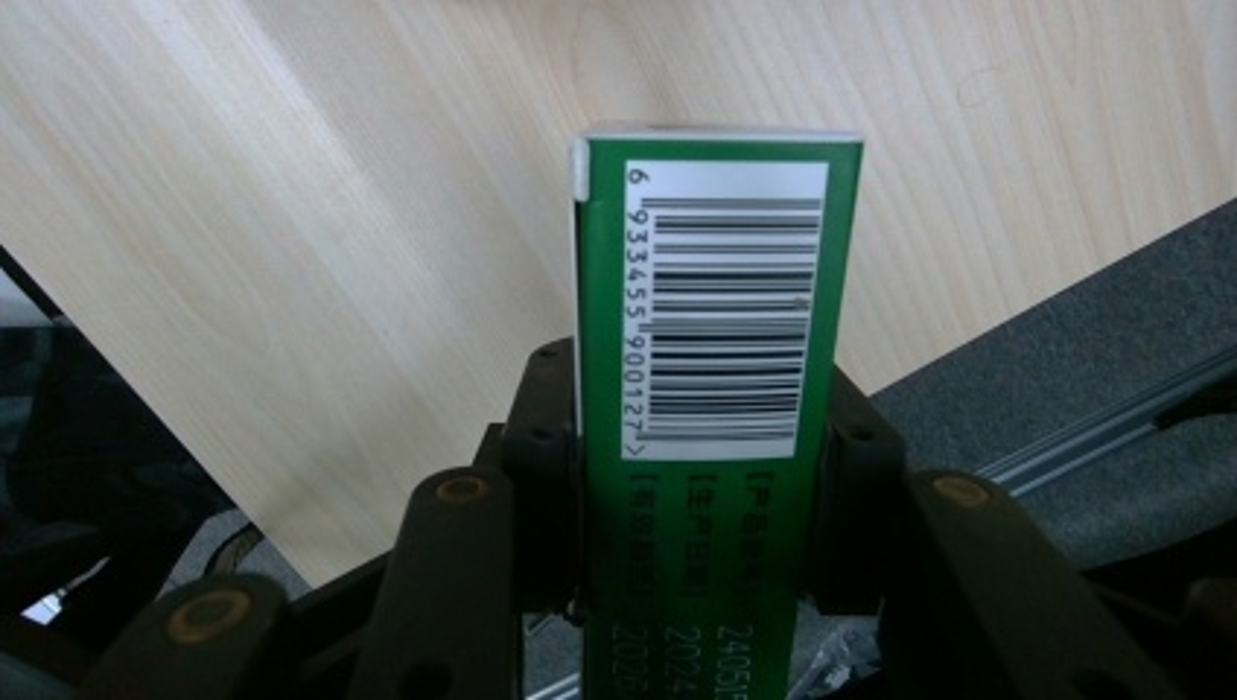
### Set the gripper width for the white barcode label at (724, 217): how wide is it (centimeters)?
Somewhere near 2.1 centimeters.

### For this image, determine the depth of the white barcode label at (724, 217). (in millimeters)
68 millimeters or so.

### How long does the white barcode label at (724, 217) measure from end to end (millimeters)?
I make the white barcode label at (724, 217) about 35 millimeters.

